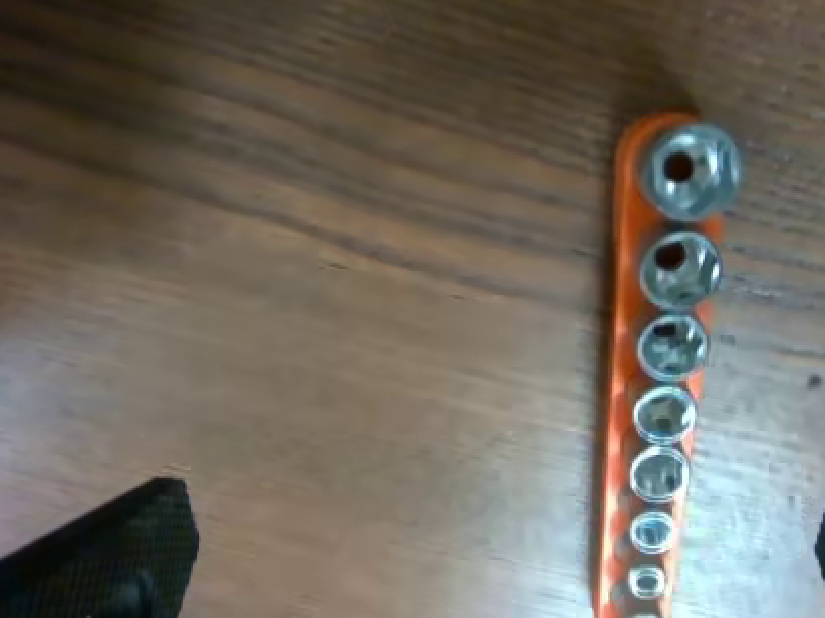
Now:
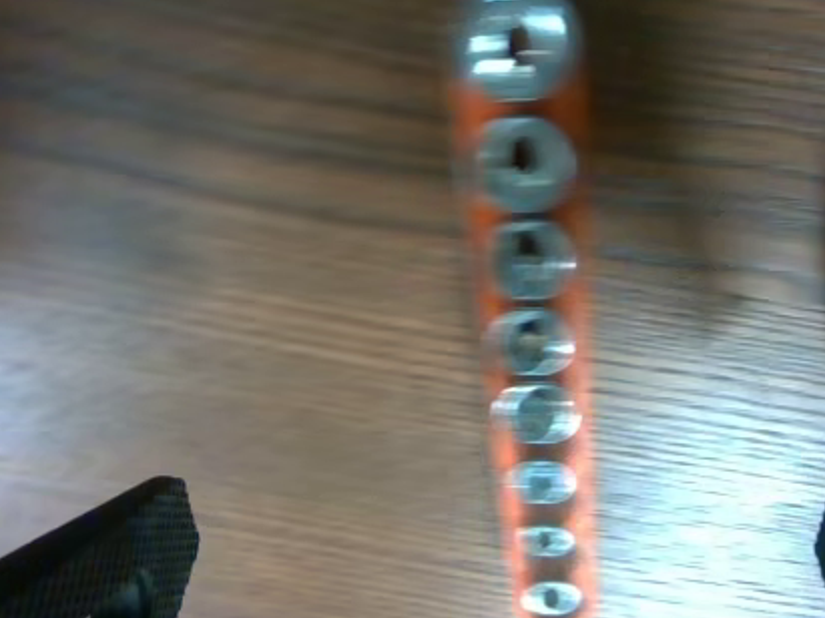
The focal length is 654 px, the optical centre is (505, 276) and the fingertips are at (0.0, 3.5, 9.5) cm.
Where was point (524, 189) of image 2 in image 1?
[675, 288]
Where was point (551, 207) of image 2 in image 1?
[693, 304]
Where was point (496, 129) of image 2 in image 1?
[660, 238]
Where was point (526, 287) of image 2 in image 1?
[664, 368]
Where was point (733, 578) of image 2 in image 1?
out of view
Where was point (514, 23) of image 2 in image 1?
[685, 152]
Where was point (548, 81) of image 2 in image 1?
[708, 205]
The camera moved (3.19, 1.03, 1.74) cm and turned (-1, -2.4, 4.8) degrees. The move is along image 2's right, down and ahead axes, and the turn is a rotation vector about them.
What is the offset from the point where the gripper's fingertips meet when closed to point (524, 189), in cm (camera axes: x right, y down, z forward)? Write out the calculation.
Match in image 1: (675, 288)
Lens distortion: small
With the camera's turn undone = (675, 288) rotated by (1, 2.4, -4.8) degrees = (704, 261)
Parallax in x = 704 - 524 = 180 px
Pixels from centre = 704 - 505 = 199 px
Depth = (focal length · move right - pixels from centre · move ahead) / parallax = (654 · 3.19 - 199 · 1.74) / 180 = (2086.26 - 346.26) / 180 = 1740 / 180 = 9.7 cm
Right of the camera = (x - centre x) · depth / focal length = (524 - 505) · 9.7 / 654 = 0.3 cm
Down from the camera = (y - centre y) · depth / focal length = (189 - 276) · 9.7 / 654 = -1.3 cm
Offset = (right, down, depth) - fingertips = (0.3, -1.3, 9.7) - (0.0, 3.5, 9.5) = (0.3, -4.8, 0.2) cm
If I closed now, would that point be between the fingertips? no
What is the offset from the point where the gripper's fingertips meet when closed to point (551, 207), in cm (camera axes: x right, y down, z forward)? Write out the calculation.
Match in image 1: (693, 304)
Lens distortion: small
With the camera's turn undone = (693, 304) rotated by (1, 2.4, -4.8) degrees = (724, 276)
Parallax in x = 724 - 551 = 173 px
Pixels from centre = 724 - 505 = 219 px
Depth = (focal length · move right - pixels from centre · move ahead) / parallax = (654 · 3.19 - 219 · 1.74) / 173 = (2086.26 - 381.06) / 173 = 1705.2 / 173 = 9.9 cm
Right of the camera = (x - centre x) · depth / focal length = (551 - 505) · 9.9 / 654 = 0.7 cm
Down from the camera = (y - centre y) · depth / focal length = (207 - 276) · 9.9 / 654 = -1.0 cm
Offset = (right, down, depth) - fingertips = (0.7, -1.0, 9.9) - (0.0, 3.5, 9.5) = (0.7, -4.5, 0.4) cm
If I closed now, would that point be between the fingertips? no
